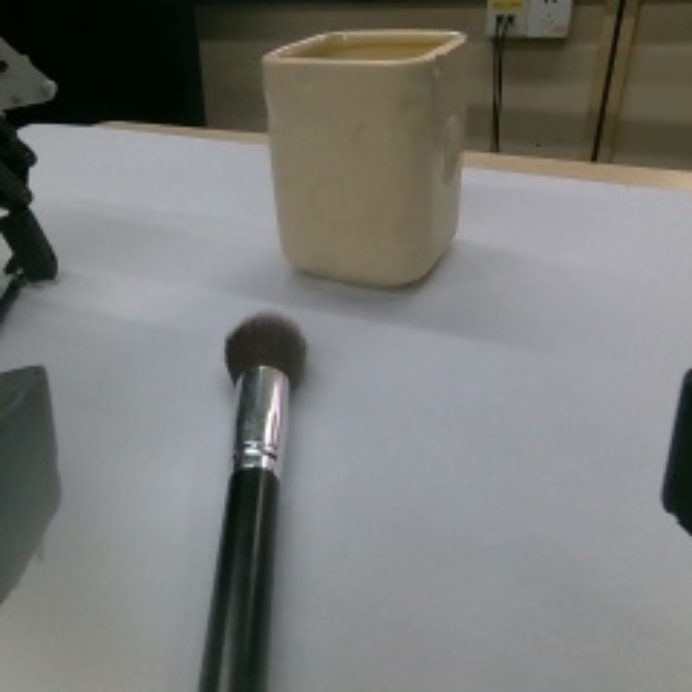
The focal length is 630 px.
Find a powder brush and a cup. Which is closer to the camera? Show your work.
Powder brush: pixel (252, 491), depth: about 19.1 cm
Cup: pixel (364, 151), depth: about 27.4 cm
Compare the depths: 19.1 < 27.4
Closer: powder brush
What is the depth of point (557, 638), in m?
0.161
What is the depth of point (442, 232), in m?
0.318
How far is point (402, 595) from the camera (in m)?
0.175
